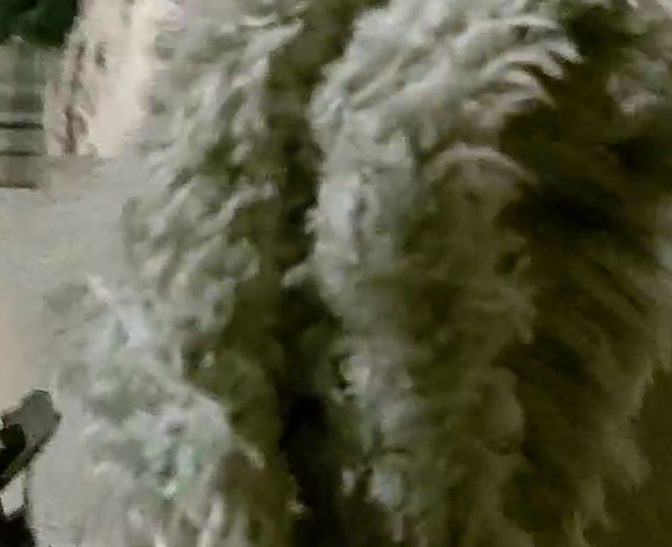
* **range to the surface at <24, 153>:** 153.8 cm
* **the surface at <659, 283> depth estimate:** 7.6 cm
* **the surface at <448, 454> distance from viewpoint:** 6.6 cm
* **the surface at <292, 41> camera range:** 6.8 cm
